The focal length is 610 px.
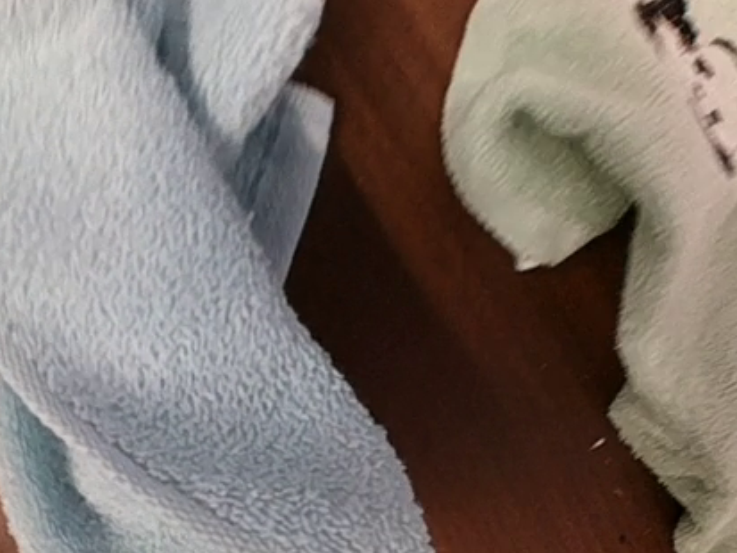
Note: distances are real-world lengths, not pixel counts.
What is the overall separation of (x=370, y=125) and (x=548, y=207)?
48 mm

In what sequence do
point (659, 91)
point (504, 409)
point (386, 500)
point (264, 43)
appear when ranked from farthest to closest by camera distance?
point (504, 409)
point (659, 91)
point (264, 43)
point (386, 500)

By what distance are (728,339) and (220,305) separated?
13.6cm

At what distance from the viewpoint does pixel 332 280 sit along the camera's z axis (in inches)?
5.93

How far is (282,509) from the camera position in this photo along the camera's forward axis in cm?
8.2

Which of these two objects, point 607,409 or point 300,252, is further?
point 607,409

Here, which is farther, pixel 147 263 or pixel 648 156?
pixel 648 156

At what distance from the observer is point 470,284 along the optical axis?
16.0cm

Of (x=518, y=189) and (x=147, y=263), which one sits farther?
(x=518, y=189)

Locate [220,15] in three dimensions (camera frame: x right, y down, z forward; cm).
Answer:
(-3.1, -5.4, 11.4)

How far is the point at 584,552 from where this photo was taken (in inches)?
7.24

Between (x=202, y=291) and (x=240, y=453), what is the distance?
28 mm

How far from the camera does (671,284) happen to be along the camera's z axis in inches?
5.52

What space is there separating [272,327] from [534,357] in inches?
3.68

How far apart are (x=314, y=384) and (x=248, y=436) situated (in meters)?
0.014

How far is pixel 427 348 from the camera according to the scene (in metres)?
0.159

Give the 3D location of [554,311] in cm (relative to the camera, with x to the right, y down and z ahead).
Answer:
(5.3, 1.0, 16.7)

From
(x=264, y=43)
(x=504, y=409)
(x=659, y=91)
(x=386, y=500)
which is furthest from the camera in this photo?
(x=504, y=409)

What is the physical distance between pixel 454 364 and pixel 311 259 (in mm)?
48

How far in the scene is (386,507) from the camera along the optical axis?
0.089 m

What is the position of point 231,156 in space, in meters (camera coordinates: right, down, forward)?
(-0.028, -0.025, 0.119)

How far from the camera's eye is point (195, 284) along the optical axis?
10.0 centimetres

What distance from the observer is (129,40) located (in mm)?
100
